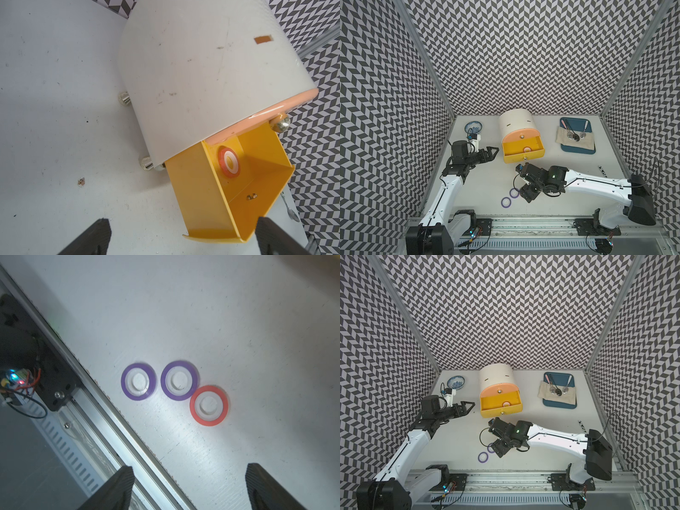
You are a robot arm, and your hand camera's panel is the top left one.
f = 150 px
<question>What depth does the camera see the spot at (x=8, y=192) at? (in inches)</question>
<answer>7 in</answer>
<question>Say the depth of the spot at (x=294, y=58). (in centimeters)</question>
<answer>16 cm</answer>
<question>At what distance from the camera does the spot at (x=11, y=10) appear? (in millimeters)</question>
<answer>252 mm</answer>
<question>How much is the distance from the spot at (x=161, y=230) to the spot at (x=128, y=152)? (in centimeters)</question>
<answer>14 cm</answer>
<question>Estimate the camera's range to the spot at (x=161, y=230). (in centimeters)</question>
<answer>27 cm</answer>
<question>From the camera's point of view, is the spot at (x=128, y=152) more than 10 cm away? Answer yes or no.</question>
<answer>yes</answer>
